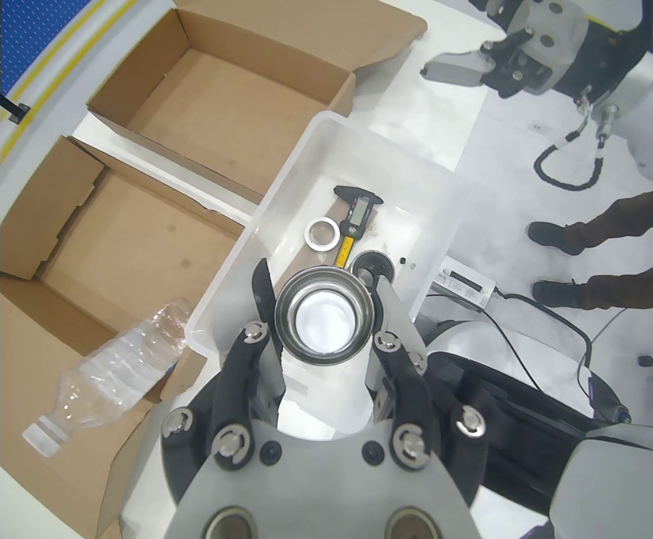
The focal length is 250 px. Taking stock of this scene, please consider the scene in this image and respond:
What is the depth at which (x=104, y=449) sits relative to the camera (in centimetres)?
25.8

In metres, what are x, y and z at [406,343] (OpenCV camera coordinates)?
(0.033, 0.024, 0.095)

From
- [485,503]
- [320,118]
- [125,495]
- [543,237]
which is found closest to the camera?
[320,118]

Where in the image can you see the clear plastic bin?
(306,148)

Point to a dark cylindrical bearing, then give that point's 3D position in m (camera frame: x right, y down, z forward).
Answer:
(375, 266), at (0.064, -0.017, 0.291)

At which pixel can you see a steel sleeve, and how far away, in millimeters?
[322,318], 109 millimeters

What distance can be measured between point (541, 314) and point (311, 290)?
132.5cm

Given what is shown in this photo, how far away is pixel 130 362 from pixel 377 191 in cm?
36.2

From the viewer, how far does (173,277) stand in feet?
1.112

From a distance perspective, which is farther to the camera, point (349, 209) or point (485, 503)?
point (485, 503)

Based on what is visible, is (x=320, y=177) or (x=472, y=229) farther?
(x=472, y=229)

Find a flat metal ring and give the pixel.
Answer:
(322,235)

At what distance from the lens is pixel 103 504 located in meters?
0.229

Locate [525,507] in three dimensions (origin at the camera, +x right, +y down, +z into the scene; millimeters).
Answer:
(572, 637, 601)

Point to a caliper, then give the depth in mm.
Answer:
(357, 215), 338 mm

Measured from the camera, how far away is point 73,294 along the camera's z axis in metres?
0.333

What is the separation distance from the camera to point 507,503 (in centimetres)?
60.6

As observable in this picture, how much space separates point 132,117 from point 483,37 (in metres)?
0.640

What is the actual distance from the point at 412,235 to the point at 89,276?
18.60 inches

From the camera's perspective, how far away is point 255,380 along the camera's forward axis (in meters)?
0.081

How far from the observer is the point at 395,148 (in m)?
0.268

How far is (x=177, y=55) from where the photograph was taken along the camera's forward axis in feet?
1.271
